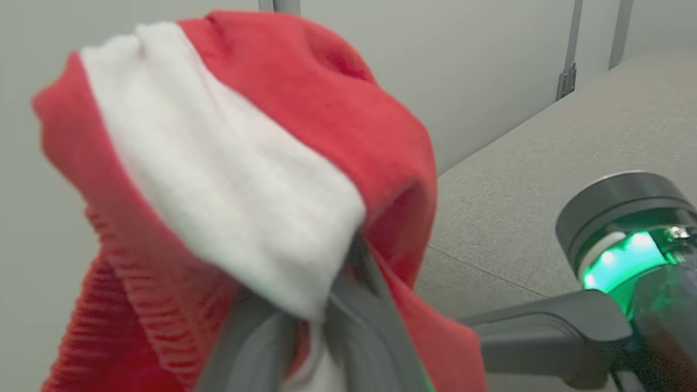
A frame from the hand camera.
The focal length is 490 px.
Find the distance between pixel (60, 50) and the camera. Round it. 48 cm
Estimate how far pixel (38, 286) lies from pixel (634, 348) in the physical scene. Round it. 60 cm
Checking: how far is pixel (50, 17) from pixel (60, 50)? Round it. 3 cm
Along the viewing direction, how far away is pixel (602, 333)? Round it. 13 cm
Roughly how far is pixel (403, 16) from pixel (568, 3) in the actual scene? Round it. 76 cm
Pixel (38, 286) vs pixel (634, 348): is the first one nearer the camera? no
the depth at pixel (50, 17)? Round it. 46 cm
